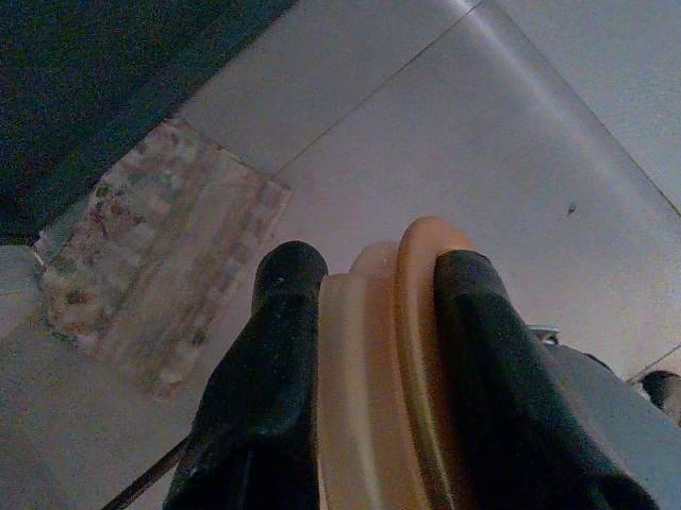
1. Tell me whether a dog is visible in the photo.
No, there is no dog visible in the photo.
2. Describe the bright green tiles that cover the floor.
The floor isn't bright green; it is a pale greyish colour.
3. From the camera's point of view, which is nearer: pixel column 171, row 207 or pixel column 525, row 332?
pixel column 525, row 332
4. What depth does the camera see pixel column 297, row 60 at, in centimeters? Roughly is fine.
approx. 70 cm
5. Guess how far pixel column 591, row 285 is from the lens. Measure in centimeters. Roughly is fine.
approx. 65 cm
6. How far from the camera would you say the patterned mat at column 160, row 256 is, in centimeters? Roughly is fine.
approx. 73 cm
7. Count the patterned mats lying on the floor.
There is one patterned mat on the floor.
